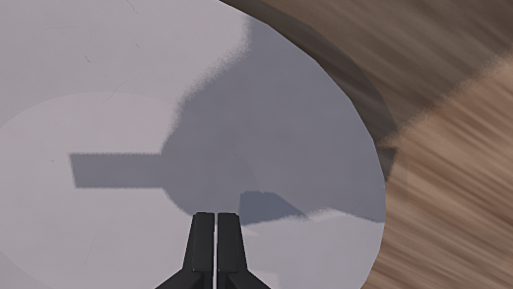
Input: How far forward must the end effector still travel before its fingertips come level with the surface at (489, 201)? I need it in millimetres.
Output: 30 millimetres.
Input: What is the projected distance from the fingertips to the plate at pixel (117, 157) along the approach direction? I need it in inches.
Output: 0.9 inches.
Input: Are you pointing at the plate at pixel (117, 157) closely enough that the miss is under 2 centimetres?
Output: Nope.
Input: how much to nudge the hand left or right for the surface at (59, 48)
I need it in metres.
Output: Left: 0.048 metres.
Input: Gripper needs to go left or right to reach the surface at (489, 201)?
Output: Right.
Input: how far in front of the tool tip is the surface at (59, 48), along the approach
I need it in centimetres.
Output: 1.5 centimetres.
